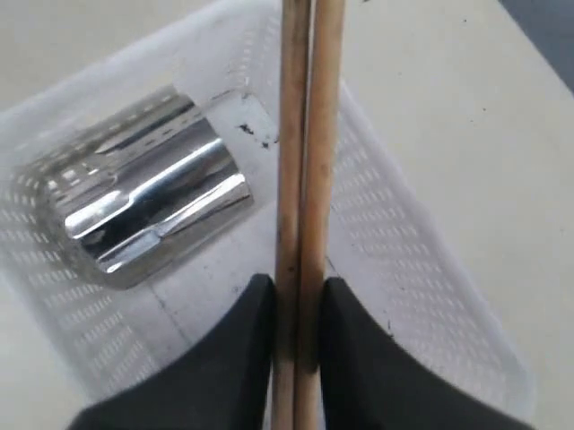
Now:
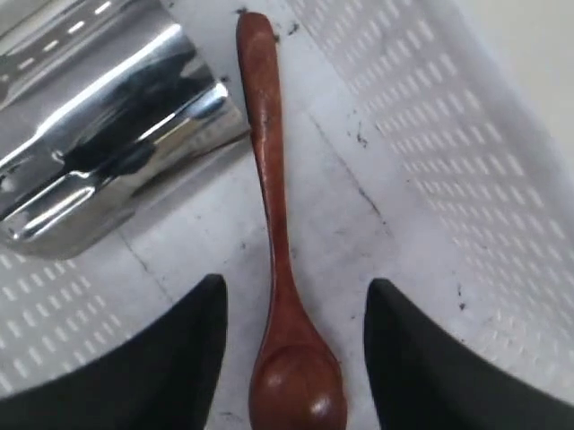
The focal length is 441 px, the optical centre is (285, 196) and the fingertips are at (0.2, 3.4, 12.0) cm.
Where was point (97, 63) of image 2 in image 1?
[169, 158]
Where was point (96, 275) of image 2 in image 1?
[127, 310]
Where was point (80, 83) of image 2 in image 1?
[159, 170]
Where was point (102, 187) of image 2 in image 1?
[165, 237]
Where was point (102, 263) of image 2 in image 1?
[132, 302]
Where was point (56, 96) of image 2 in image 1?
[144, 178]
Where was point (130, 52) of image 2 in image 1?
[190, 152]
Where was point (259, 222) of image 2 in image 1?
[247, 272]
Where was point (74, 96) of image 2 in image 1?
[155, 178]
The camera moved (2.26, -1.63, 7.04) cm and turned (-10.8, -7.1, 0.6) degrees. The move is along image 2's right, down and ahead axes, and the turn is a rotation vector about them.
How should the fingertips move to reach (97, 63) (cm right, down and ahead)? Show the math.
Match in image 1: (169, 158)
Lens distortion: small
Without the rotation = (169, 158) rotated by (10.8, 7.1, -0.6) degrees = (222, 75)
Shift in x = 222 - 97 = 125 px
Pixels from centre = 222 - 285 = -63 px
Depth = (focal length * move right - pixels from centre * move ahead) / shift = (441 * 2.26 - (-63) * 7.04) / 125 = (996.66 - (-443.52)) / 125 = 1440.18 / 125 = 11.5 cm
Right of the camera = (x - centre x) * depth / focal length = (97 - 285) * 11.5 / 441 = -4.9 cm
Down from the camera = (y - centre y) * depth / focal length = (63 - 196) * 11.5 / 441 = -3.5 cm
From the fingertips = (right, down, depth) - fingertips = (-4.9, -3.5, 11.5) - (0.2, 3.4, 12.0) = (-5.1, -6.9, -0.5) cm
Between the fingers? no
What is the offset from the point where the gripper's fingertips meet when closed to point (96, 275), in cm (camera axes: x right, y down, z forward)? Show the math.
Match in image 1: (127, 310)
Lens distortion: small
Without the rotation = (127, 310) rotated by (10.8, 7.1, -0.6) degrees = (191, 223)
Shift in x = 191 - 96 = 95 px
Pixels from centre = 191 - 285 = -94 px
Depth = (focal length * move right - pixels from centre * move ahead) / shift = (441 * 2.26 - (-94) * 7.04) / 95 = (996.66 - (-661.76)) / 95 = 1658.42 / 95 = 17.5 cm
Right of the camera = (x - centre x) * depth / focal length = (96 - 285) * 17.5 / 441 = -7.5 cm
Down from the camera = (y - centre y) * depth / focal length = (275 - 196) * 17.5 / 441 = 3.1 cm
From the fingertips = (right, down, depth) - fingertips = (-7.5, 3.1, 17.5) - (0.2, 3.4, 12.0) = (-7.7, -0.3, 5.5) cm
Between the fingers? no
